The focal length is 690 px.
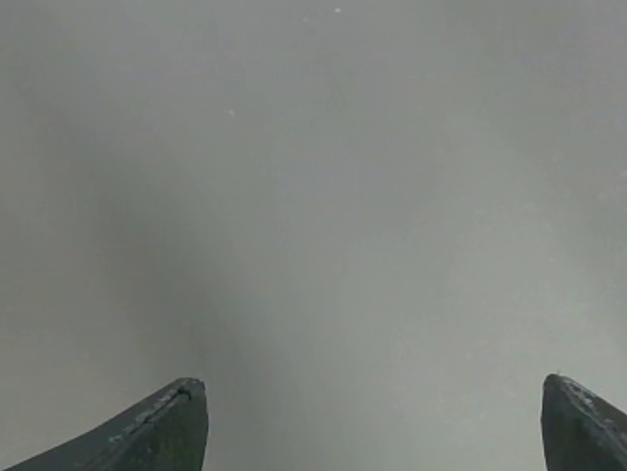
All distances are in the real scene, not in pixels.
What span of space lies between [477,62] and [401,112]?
40 millimetres

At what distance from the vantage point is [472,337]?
0.320m

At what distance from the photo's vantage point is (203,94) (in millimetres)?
324

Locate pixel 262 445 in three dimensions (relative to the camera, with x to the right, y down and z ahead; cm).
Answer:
(-2.5, 10.3, 33.1)

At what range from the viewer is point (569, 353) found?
12.43 inches

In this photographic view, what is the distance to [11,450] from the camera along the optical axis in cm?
34.2

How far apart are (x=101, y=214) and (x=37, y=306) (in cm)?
5.5

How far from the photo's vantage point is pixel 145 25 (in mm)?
325

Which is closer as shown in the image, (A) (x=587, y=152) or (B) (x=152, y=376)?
(A) (x=587, y=152)

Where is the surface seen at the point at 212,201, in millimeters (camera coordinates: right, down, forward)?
(-46, -15, 327)

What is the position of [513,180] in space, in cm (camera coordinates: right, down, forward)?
(9.2, -2.5, 31.4)

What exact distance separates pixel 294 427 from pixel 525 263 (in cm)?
13.5

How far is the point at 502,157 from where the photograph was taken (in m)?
0.314

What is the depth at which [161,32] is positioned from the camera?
32.4cm

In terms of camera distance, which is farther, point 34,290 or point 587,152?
point 34,290

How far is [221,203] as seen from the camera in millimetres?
326

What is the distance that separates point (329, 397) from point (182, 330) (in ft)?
0.252

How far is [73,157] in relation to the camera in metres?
0.331

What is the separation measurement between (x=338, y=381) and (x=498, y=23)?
17.9cm
